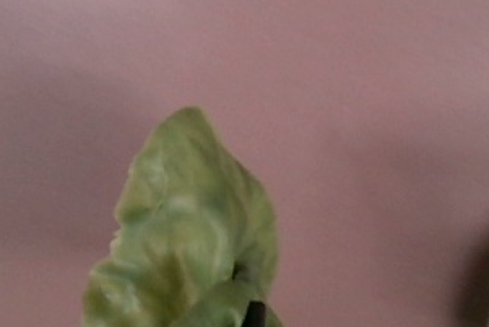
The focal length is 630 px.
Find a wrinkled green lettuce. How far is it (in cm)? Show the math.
Location: (194, 252)
Endpoints: (114, 241), (265, 298)
Span in pixels = √((265 - 114)² + (298 - 241)²) = 161 px
Real span ≈ 4.1 cm
Depth = focal length × real span / span in pixels = 630 × 4.1 / 161 = 16.0 cm
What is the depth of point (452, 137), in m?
0.32
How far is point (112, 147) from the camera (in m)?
0.34
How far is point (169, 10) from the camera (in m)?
0.33
